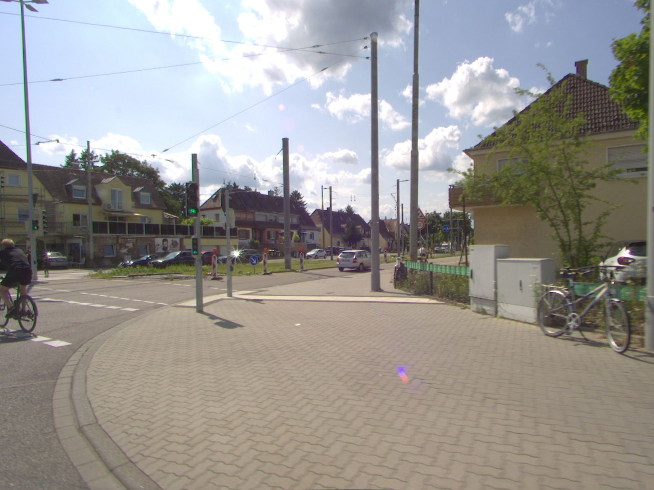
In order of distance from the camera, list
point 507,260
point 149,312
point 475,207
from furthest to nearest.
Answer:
1. point 475,207
2. point 149,312
3. point 507,260

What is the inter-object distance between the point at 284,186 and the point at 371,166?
14618 millimetres

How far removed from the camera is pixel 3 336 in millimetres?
7611

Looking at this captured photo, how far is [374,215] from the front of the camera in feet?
44.0

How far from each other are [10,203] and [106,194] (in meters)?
8.30

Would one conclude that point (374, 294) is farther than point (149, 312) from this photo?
Yes

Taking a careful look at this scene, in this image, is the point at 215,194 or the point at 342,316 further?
the point at 215,194

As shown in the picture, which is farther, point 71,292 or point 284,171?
point 284,171

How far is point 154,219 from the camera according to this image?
1953 inches

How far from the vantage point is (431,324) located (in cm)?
736

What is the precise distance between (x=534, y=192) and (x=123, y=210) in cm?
4634

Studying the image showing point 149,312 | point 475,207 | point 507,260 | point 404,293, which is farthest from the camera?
point 475,207

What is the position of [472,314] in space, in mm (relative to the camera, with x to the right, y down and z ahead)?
(3063, 1409, 8257)

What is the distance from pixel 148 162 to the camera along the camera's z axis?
65.9 metres

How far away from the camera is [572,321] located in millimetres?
5569

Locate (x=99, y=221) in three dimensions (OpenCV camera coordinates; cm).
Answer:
(-2155, -213, 3956)

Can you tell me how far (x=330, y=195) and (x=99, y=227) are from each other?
2427 centimetres

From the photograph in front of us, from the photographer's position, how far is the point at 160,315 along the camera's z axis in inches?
386

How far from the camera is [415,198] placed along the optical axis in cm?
1752

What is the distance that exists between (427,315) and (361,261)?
61.2 feet

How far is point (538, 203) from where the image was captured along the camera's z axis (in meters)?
8.60

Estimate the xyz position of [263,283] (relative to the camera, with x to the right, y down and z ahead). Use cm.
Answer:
(-295, 176, 1905)

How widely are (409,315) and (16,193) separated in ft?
142
